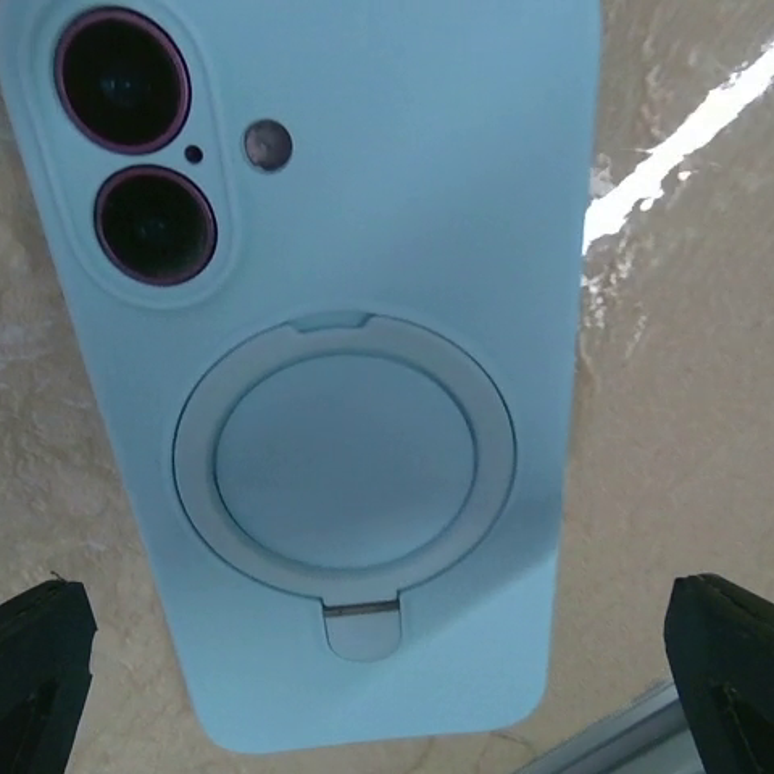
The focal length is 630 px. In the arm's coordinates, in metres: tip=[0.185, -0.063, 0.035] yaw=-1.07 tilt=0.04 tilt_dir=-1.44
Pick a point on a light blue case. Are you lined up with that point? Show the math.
Light blue case: at (337, 411)
Spot straight below the gripper: (374, 529)
Error right in the image ~ -0.006 m
Error up in the image ~ 0.025 m
Image right, in the arm's axes = (cos(yaw), sin(yaw)) = (cos(-1.07), sin(-1.07)) = (0.480, -0.877)
Image up, in the arm's axes = (-sin(yaw), cos(yaw)) = (0.877, 0.480)
Move = error right * image right + error up * image up = -0.006 * (0.480, -0.877) + 0.025 * (0.877, 0.480) = (0.019, 0.017) m
Target = tip + move = (0.185, -0.063) + (0.019, 0.017) = (0.204, -0.046) m
Distance to move = sqrt(0.019**2 + 0.017**2) = 0.025 m
Lined up (within 0.02 m)? 0.025 >= 0.02, so no
